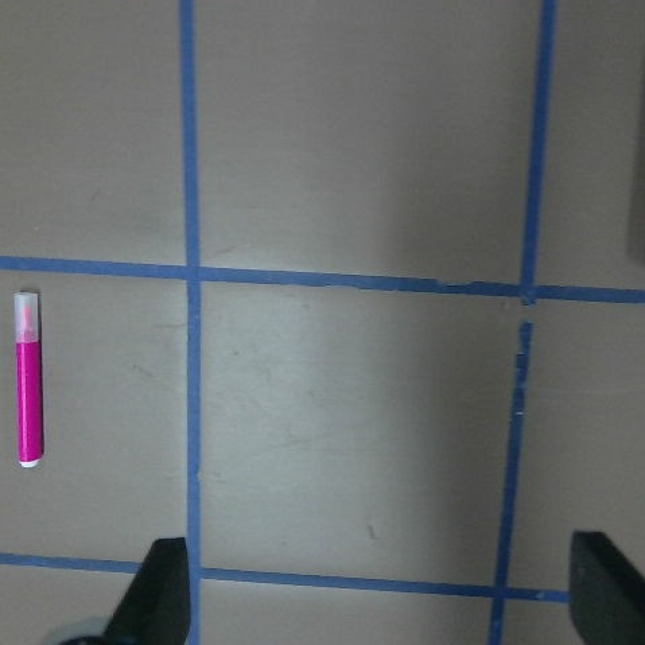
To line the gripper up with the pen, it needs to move 20.9 centimetres to the left.
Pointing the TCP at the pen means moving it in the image up.
